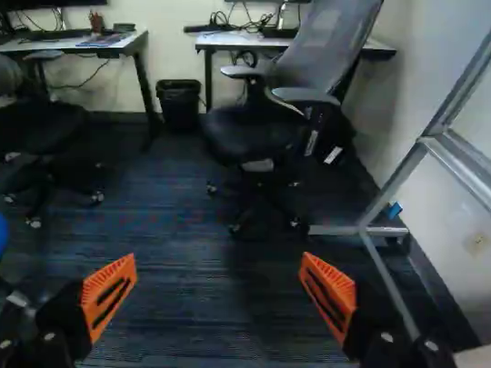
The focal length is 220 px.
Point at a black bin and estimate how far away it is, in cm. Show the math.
Location: (180, 103)
Edges: (160, 105), (198, 105)
Size in pixels = 198 - 160 = 38 px
Actual size: about 33.2 cm
Depth = focal length * actual size / size in pixels = 220 * 33.2 / 38 = 192.2 cm
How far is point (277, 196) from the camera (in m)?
1.438
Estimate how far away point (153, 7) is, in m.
1.567
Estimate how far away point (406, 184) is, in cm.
120.6
